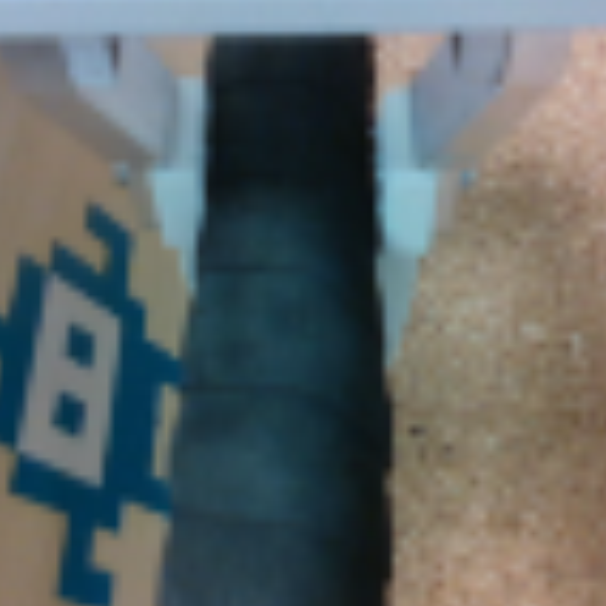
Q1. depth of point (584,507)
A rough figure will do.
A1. 0.23 m

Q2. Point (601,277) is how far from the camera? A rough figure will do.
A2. 0.26 m

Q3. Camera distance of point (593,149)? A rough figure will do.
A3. 0.27 m

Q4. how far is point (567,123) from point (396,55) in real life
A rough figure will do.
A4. 0.06 m

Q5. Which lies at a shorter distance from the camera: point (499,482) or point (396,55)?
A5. Point (499,482)

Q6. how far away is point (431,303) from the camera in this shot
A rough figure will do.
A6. 0.27 m

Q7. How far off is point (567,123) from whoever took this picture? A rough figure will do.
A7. 0.28 m

